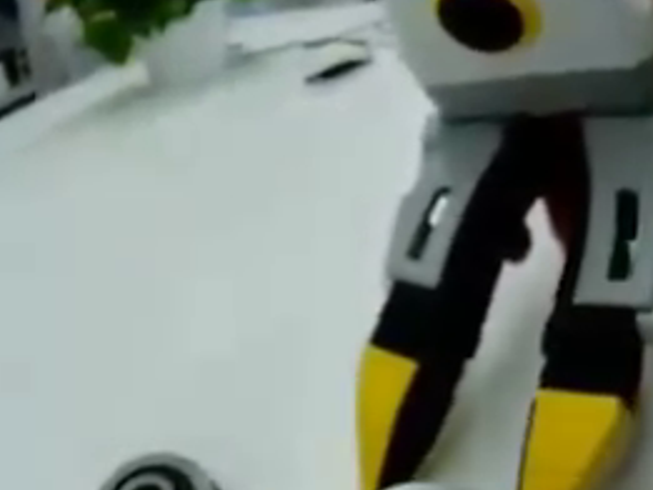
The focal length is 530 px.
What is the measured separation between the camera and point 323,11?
1.56 meters

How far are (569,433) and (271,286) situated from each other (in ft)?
0.57

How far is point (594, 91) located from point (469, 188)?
4.8 centimetres

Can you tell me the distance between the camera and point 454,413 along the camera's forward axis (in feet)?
0.56

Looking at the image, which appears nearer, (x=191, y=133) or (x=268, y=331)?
(x=268, y=331)

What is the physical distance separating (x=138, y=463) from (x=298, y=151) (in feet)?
1.02

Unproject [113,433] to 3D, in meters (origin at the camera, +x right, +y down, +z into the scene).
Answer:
(-0.086, 0.071, 0.188)

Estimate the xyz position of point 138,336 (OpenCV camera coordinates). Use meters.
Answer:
(-0.091, 0.042, 0.242)

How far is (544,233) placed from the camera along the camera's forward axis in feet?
0.86

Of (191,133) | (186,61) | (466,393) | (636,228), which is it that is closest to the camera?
(636,228)

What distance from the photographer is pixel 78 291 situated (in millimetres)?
290

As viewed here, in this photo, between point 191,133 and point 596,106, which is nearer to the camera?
point 596,106

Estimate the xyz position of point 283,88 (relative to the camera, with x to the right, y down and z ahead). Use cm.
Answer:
(-5.7, -19.5, 64.5)

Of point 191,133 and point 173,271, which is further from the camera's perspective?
point 191,133

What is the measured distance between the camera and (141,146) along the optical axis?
53.6 centimetres

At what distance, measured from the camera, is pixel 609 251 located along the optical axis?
118mm

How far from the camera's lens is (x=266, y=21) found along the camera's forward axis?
1.49m

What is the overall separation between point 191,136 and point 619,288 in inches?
18.76

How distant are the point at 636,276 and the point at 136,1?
0.77m

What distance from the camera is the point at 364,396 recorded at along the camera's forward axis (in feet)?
0.50

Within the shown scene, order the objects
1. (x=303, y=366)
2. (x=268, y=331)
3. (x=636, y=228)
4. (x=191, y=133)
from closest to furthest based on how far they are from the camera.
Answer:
1. (x=636, y=228)
2. (x=303, y=366)
3. (x=268, y=331)
4. (x=191, y=133)

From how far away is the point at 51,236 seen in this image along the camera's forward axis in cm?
37.1

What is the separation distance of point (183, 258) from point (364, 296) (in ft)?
0.38
